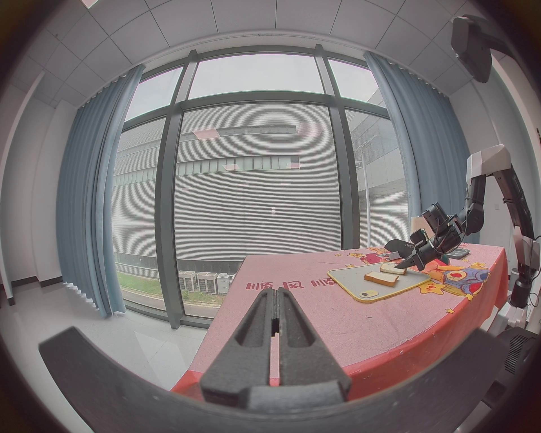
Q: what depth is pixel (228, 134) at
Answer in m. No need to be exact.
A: 1.14 meters.
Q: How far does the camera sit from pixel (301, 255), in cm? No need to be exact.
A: 65 centimeters.
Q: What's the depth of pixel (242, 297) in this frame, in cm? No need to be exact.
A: 30 centimeters.
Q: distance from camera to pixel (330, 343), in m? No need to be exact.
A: 0.15 meters.
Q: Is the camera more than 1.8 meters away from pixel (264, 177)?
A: No.
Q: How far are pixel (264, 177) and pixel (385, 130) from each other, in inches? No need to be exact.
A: 53 inches.
